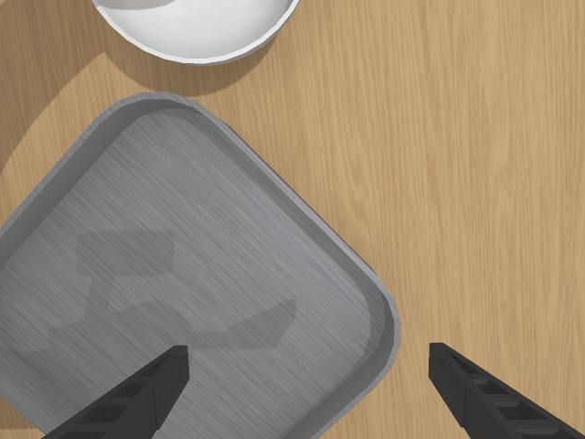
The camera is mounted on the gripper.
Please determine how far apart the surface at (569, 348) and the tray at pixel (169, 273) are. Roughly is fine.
0.36 m
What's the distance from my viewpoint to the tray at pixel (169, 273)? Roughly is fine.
0.26 m
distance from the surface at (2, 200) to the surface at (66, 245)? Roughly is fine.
0.07 m
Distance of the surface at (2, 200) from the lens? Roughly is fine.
0.26 m
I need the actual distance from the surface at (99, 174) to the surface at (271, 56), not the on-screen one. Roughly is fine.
0.17 m
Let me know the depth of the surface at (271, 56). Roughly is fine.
0.24 m
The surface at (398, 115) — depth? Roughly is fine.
0.24 m
